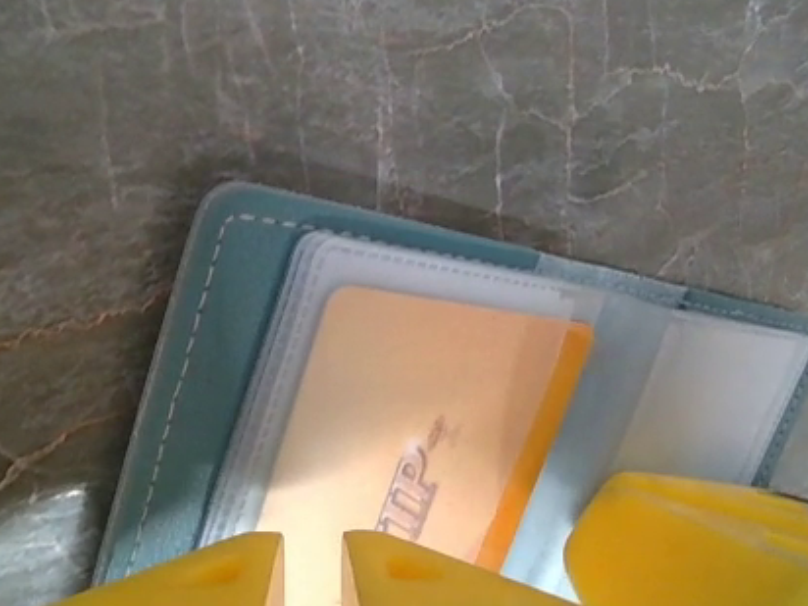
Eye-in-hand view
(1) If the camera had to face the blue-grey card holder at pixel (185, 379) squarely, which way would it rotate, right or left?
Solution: left
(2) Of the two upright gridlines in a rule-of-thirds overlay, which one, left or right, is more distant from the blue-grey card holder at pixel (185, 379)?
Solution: right
